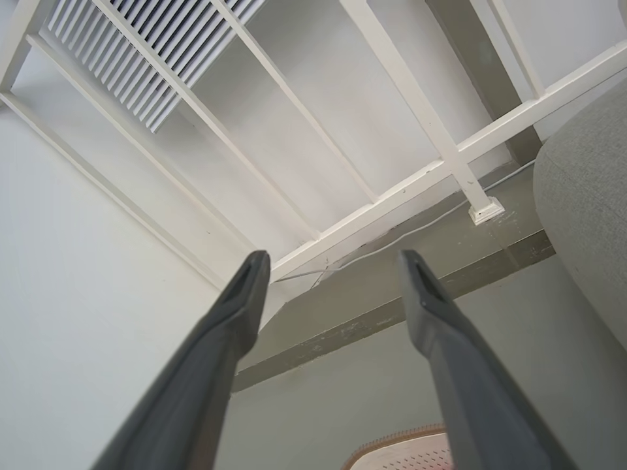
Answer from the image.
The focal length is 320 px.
| viewer distance to the spot at pixel x=279, y=382 (inches) | 38.4 |
| viewer distance to the spot at pixel x=583, y=252 (inches) | 12.9 |
| viewer distance to the spot at pixel x=316, y=406 (inches) | 31.6 |
| viewer distance to the spot at pixel x=403, y=219 (inches) | 41.1 |
| viewer distance to the spot at pixel x=584, y=75 (inches) | 23.0 |
| viewer distance to the spot at pixel x=168, y=321 (inches) | 40.7 |
